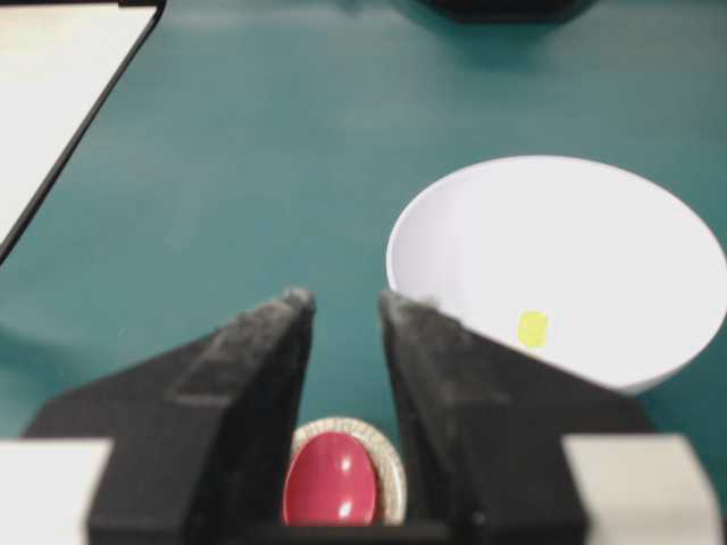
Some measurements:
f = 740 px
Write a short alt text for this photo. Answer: A gripper's two dark fingers reach over a teal surface with a white bowl holding a small yellow piece and a shiny red object nearby.
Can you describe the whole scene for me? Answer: Two dark gripper fingers come in from the bottom of the view, over a teal surface. On the right is a white bowl with a small yellow piece inside, and between the fingers is a shiny red oval object on or in something round and pale. A white panel with a dark edge shows in the upper left corner.
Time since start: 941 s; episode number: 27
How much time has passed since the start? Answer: 941 s
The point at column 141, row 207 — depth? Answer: 49.1 cm.
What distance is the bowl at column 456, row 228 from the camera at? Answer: 39.5 cm.
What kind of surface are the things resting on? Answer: A plain dark teal surface
